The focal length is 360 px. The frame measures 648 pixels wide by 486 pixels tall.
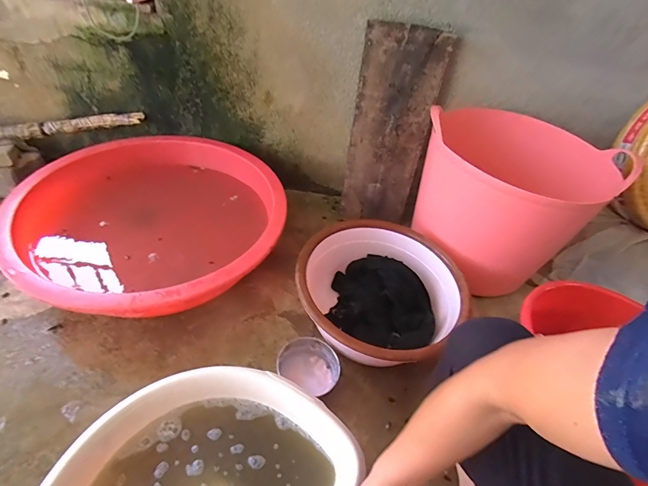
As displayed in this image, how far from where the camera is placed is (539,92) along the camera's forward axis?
1088mm

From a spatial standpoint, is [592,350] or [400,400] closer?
[592,350]

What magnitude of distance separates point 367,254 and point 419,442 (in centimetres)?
64.8

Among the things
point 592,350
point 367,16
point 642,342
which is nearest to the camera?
point 642,342

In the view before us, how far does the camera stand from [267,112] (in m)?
1.14

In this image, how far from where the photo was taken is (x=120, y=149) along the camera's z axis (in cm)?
108.8

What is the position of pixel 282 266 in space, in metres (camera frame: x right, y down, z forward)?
(-0.121, 0.070, 1.045)

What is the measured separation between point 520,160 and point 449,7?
20.65 inches

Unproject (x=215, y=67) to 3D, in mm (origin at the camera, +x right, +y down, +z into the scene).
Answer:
(-319, -515, 1042)

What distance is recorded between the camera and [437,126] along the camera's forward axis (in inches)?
34.53

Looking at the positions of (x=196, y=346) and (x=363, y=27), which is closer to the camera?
(x=196, y=346)

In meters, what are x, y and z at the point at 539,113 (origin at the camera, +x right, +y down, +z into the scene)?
(0.679, -0.408, 1.117)

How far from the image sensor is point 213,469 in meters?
0.56

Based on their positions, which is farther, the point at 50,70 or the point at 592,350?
the point at 50,70

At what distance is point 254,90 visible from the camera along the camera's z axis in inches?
43.00

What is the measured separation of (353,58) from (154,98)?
2.054 feet

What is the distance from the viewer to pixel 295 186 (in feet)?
4.26

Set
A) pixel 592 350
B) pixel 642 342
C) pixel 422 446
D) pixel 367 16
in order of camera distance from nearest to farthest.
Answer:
pixel 642 342 → pixel 592 350 → pixel 422 446 → pixel 367 16

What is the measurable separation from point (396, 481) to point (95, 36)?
126.6 centimetres

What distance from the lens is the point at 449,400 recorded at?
14.42 inches

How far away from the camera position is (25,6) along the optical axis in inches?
37.31

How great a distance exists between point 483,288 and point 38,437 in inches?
42.47

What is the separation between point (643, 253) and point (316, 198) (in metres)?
1.03
